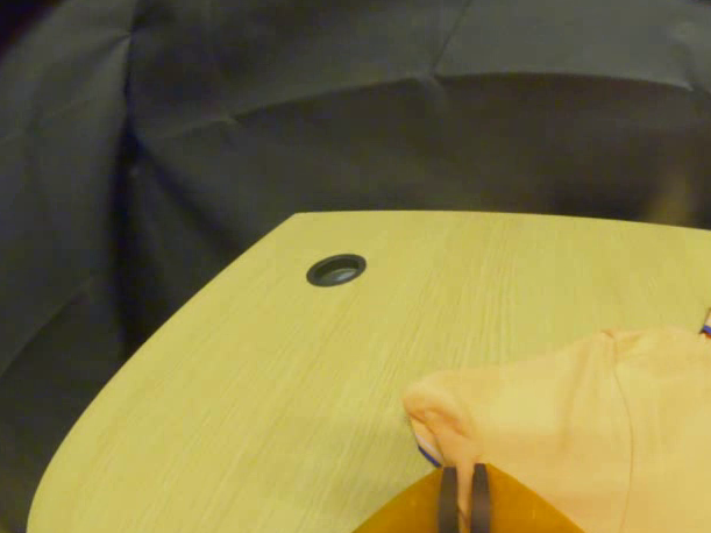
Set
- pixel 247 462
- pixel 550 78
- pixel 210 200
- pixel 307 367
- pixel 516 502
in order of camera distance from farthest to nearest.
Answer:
pixel 210 200, pixel 550 78, pixel 307 367, pixel 247 462, pixel 516 502

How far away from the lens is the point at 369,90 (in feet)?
1.42

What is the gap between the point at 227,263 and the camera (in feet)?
2.32

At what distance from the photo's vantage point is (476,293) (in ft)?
0.83

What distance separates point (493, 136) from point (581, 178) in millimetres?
119

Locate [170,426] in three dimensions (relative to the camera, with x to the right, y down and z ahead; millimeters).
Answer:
(-131, 109, 203)

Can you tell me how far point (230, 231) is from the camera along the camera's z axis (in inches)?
25.88

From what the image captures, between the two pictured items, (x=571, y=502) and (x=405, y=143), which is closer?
(x=571, y=502)

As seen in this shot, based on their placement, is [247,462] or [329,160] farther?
[329,160]

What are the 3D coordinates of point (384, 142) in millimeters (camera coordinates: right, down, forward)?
(29, -183, 462)

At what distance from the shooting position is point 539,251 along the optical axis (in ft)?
0.95

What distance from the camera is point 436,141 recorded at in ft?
1.42

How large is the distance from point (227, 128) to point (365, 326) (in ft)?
1.58

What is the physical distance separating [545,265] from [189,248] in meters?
0.69

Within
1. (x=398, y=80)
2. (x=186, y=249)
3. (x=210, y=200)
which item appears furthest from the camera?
(x=186, y=249)

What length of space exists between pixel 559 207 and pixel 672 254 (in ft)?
0.58

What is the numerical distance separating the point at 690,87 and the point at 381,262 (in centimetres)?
41.4

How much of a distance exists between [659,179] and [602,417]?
357 mm

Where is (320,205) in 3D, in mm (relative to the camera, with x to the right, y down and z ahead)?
(-55, -103, 553)

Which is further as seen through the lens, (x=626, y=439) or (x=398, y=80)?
(x=398, y=80)

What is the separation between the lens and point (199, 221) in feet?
2.23

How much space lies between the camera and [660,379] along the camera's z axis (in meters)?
0.14

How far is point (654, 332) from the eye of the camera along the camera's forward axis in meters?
0.17
